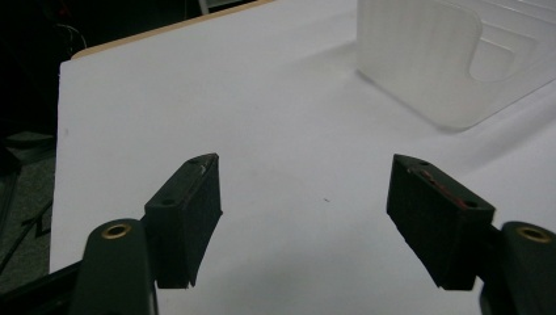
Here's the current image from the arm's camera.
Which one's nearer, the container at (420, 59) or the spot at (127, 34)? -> The container at (420, 59)
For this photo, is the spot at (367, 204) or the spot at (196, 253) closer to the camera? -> The spot at (196, 253)
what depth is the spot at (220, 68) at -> ~326 mm
